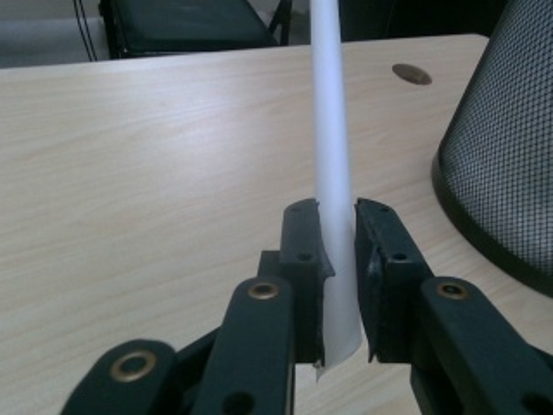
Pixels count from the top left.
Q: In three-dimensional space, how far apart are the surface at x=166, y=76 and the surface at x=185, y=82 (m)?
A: 0.017m
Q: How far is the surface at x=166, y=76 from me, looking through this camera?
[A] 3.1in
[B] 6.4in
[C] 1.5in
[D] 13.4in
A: D
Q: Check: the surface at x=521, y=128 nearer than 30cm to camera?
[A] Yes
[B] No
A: A
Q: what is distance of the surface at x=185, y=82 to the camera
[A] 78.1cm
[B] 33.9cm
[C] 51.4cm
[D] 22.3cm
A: B
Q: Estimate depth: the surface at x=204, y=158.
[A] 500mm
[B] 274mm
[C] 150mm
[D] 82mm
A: B
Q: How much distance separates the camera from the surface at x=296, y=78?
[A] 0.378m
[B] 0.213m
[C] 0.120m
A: A
